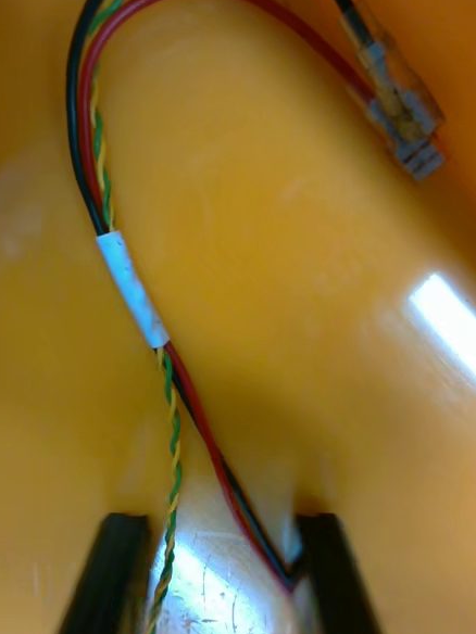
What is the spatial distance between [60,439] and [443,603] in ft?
0.331

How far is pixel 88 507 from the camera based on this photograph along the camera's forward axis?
99mm

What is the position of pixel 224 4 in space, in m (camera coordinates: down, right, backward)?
(-0.054, -0.002, -0.074)

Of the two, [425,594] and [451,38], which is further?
[425,594]

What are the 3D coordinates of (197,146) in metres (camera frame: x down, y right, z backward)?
(-0.032, -0.008, -0.080)

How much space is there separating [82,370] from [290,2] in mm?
80

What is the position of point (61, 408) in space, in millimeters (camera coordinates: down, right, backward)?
(20, -39, -93)

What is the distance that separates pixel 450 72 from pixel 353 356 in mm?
55

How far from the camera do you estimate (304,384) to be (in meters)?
0.091

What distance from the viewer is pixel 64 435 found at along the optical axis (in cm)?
9.4

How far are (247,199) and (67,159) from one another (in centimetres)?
3.5

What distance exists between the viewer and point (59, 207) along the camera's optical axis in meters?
0.082

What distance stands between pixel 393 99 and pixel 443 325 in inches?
1.76

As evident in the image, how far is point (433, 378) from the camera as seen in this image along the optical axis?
91 millimetres

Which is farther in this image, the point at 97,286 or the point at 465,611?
the point at 465,611

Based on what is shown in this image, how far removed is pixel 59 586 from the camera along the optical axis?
105 millimetres

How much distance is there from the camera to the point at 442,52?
2.99 inches

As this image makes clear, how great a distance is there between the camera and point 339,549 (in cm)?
8.8

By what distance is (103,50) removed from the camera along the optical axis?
2.98 inches

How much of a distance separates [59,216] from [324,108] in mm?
54
